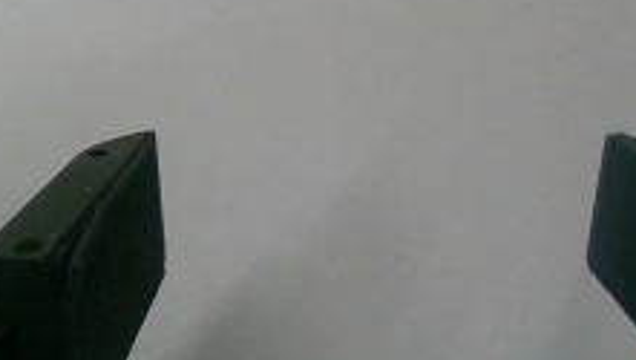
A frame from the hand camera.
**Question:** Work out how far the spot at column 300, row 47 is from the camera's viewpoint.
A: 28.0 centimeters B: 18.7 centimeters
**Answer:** B

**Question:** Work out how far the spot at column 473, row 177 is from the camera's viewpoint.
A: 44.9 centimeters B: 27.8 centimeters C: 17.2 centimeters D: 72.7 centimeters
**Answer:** C

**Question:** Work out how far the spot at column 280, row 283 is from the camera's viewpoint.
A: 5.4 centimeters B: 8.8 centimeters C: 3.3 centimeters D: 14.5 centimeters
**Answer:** D

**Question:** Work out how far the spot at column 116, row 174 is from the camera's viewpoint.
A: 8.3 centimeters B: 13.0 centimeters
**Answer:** A

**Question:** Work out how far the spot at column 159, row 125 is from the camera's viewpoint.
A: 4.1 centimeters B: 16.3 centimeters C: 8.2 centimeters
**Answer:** B

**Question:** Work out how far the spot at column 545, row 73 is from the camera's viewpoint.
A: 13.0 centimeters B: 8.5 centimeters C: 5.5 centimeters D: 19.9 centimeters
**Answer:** D

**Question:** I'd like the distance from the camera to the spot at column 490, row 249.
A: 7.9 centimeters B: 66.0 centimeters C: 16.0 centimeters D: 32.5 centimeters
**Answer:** C

